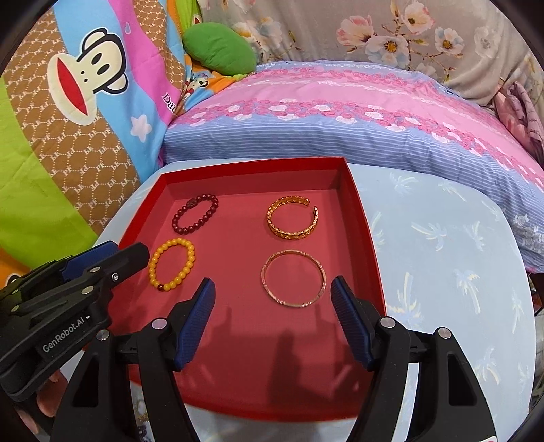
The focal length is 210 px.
(1) depth of the spot at pixel (228, 113)
Answer in millimeters.
Solution: 395
(2) Checking: how far is the spot at pixel (187, 316) from the spot at pixel (197, 177) in millimeters?
Solution: 212
(3) Compare the depth of the spot at pixel (197, 177) and the spot at pixel (421, 257); which is closer to the camera?
Solution: spot at pixel (421, 257)
(4) Work out how far the spot at pixel (351, 261) is from the camera's viewpoint. Answer in millimeters.
Solution: 188
(5) what is distance between the spot at pixel (351, 261) and the spot at pixel (228, 113)
Answer in millimeters.
Solution: 384
(6) Find the distance between the spot at pixel (187, 316) and the camera. Answer in millimeters.
Solution: 79
(7) depth from camera for the spot at pixel (366, 292)
Answer in millimeters.
Solution: 145
